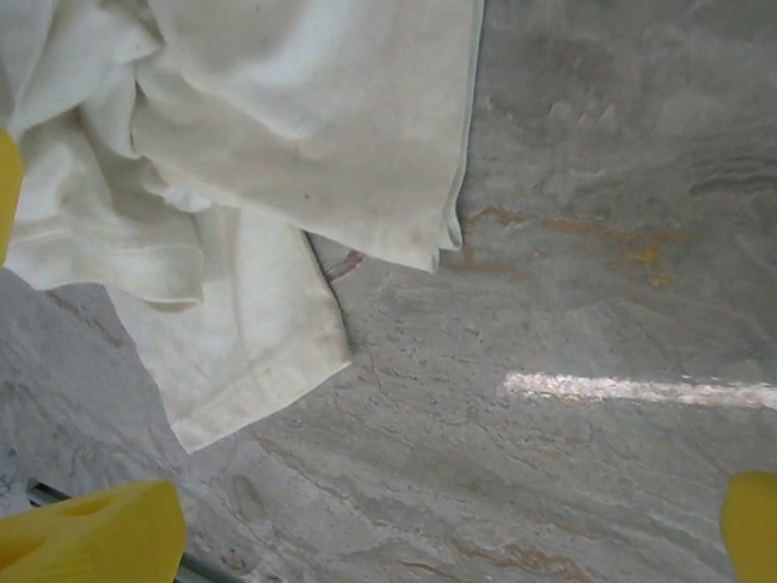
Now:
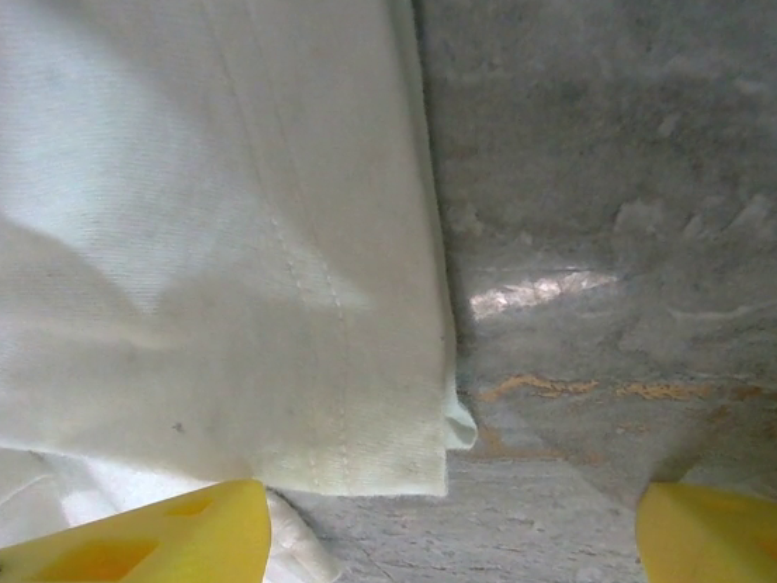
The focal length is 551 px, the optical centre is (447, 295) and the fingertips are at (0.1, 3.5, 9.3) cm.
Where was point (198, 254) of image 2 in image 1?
[355, 102]
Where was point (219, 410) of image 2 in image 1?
[331, 190]
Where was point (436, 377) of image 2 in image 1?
[447, 189]
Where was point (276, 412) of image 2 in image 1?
[360, 194]
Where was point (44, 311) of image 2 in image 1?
[268, 117]
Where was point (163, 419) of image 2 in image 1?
[300, 190]
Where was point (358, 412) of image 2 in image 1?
[402, 198]
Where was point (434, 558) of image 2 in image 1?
[413, 366]
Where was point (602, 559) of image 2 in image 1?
[512, 373]
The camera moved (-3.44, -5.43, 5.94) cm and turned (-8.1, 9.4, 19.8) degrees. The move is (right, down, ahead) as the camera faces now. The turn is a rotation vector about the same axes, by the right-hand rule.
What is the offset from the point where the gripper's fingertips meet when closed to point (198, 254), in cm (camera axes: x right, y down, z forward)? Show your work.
Same point in image 1: (355, 102)
Lens distortion: small
Without the rotation = (355, 102) rotated by (8.1, -9.4, -19.8) degrees = (169, 63)
Shift in y = 63 − 254 = -191 px
Pixels from centre = 63 − 295 = -232 px
Depth = (focal length × move down − pixels from centre × move ahead) ÷ shift = (551 × (-5.43) − (-232) × 5.94) ÷ (-191) = (-2991.93 − (-1378.08)) ÷ (-191) = -1613.85 ÷ (-191) = 8.4 cm
Right of the camera = (x − centre x) × depth ÷ focal length = (198 − 447) × 8.4 ÷ 551 = -3.8 cm
Down from the camera = (y − centre y) × depth ÷ focal length = (254 − 295) × 8.4 ÷ 551 = -0.6 cm
From the fingertips = (right, down, depth) − fingertips = (-3.8, -0.6, 8.4) − (0.1, 3.5, 9.3) = (-3.9, -4.1, -0.9) cm
Would the fingertips close on that exact spot? no
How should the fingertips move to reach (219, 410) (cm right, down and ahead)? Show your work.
Same point in image 1: (331, 190)
Lens distortion: small
Without the rotation = (331, 190) rotated by (8.1, -9.4, -19.8) degrees = (182, 166)
Shift in y = 166 − 410 = -244 px
Pixels from centre = 166 − 295 = -129 px
Depth = (focal length × move down − pixels from centre × move ahead) ÷ shift = (551 × (-5.43) − (-129) × 5.94) ÷ (-244) = (-2991.93 − (-766.26)) ÷ (-244) = -2225.67 ÷ (-244) = 9.1 cm
Right of the camera = (x − centre x) × depth ÷ focal length = (219 − 447) × 9.1 ÷ 551 = -3.8 cm
Down from the camera = (y − centre y) × depth ÷ focal length = (410 − 295) × 9.1 ÷ 551 = 1.9 cm
From the fingertips = (right, down, depth) − fingertips = (-3.8, 1.9, 9.1) − (0.1, 3.5, 9.3) = (-3.9, -1.6, -0.2) cm
Would the fingertips close on that exact spot? maybe
